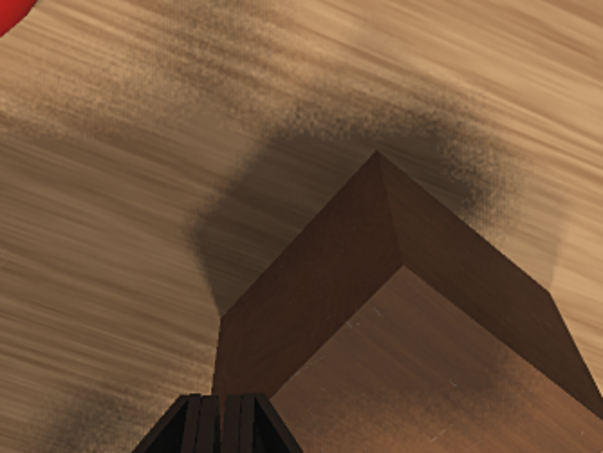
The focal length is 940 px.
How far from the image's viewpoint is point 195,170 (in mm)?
238

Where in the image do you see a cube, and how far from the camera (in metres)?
(414, 374), 0.189 metres

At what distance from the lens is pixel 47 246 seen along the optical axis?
24.7cm

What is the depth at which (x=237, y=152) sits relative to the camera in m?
0.237

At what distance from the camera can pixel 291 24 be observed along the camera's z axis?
0.224m

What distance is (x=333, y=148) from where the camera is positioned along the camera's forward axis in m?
0.236

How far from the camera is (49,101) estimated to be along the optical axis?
9.09 inches

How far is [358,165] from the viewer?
0.238 metres

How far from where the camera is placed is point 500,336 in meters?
0.189

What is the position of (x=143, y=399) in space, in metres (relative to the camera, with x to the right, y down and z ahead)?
(-0.045, 0.049, 0.267)

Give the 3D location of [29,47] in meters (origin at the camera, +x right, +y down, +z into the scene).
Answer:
(-0.064, -0.042, 0.225)
